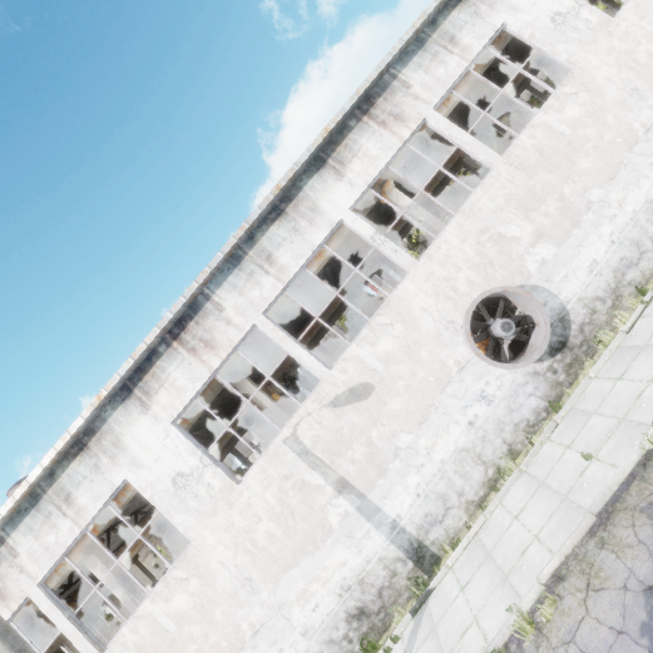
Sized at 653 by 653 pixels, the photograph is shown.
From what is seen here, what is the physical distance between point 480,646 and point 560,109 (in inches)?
541

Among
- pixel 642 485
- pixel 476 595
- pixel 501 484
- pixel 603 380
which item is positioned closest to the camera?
pixel 642 485

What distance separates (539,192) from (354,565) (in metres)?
11.8

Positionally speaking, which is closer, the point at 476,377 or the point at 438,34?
the point at 476,377

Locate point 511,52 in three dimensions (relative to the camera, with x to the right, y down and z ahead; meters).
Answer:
(13.09, -19.42, 27.27)

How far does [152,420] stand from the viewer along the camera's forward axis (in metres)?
11.8

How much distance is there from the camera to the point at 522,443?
36.3 feet

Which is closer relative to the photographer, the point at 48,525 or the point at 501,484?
the point at 501,484

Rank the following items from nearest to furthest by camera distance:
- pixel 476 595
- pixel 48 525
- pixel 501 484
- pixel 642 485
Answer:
1. pixel 642 485
2. pixel 476 595
3. pixel 501 484
4. pixel 48 525

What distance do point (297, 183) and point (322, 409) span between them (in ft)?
22.3

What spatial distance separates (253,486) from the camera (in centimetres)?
1147

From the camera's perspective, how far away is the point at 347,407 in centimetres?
1146

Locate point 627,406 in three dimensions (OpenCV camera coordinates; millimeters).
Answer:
(6337, 1670, 8528)

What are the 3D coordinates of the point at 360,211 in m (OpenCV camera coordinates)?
(1.27, -4.37, 14.89)

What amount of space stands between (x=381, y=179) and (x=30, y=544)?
16062 millimetres

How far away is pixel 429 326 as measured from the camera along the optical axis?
11.5 meters

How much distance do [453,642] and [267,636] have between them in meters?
5.27

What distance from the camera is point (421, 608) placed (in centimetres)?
1021

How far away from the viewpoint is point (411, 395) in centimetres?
1137

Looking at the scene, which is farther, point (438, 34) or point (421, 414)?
point (438, 34)

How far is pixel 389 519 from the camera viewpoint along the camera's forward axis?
11.1 m

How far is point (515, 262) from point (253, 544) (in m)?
10.8

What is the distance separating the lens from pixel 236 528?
11.4 meters
